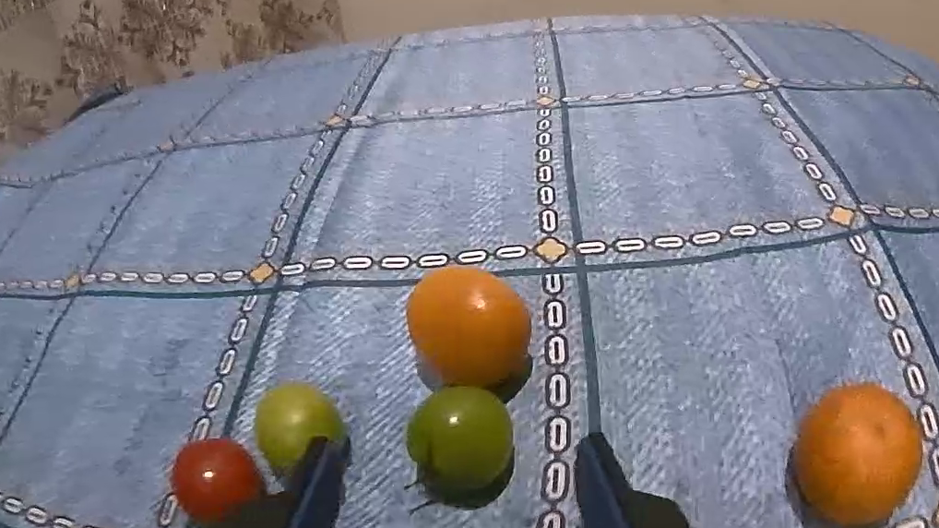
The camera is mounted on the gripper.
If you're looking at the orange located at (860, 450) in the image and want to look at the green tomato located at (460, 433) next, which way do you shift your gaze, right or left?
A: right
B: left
B: left
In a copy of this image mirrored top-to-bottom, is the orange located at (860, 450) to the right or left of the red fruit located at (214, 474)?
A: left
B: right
B: right
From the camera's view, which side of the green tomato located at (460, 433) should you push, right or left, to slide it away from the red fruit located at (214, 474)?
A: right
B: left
B: left
